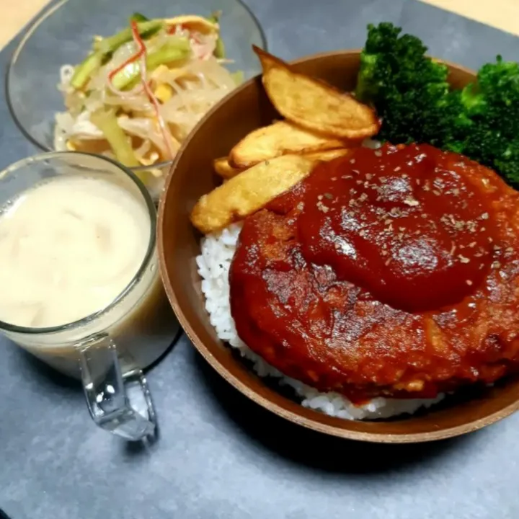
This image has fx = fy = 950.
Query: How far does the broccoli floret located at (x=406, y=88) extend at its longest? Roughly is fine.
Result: About 0.06 m.
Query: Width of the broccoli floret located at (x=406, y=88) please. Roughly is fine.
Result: About 0.04 m.
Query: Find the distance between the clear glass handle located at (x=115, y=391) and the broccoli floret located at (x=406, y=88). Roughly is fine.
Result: About 0.19 m.
